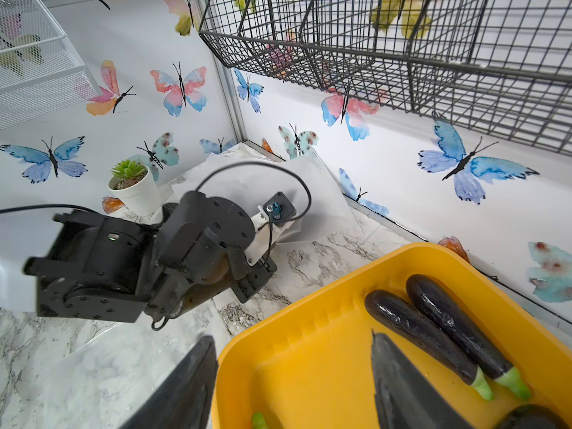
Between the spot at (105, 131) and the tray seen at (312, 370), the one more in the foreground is the tray seen at (312, 370).
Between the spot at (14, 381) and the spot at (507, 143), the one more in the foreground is the spot at (507, 143).
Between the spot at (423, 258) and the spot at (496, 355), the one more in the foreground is the spot at (496, 355).
